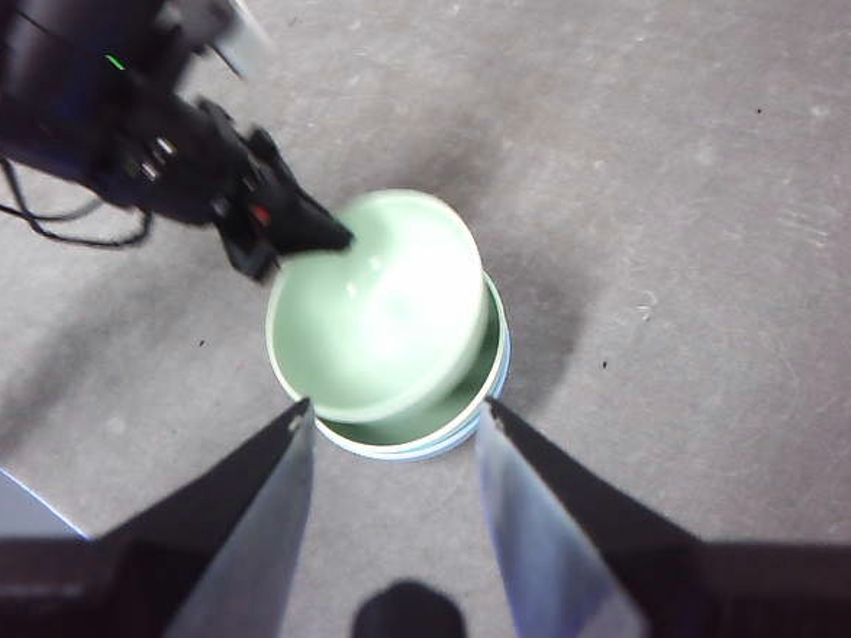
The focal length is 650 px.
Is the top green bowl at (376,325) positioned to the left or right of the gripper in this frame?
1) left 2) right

1) left

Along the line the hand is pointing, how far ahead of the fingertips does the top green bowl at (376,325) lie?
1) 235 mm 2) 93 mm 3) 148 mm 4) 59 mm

1) 235 mm

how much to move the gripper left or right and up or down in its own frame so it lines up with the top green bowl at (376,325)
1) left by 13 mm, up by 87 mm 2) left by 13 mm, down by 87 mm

2) left by 13 mm, down by 87 mm

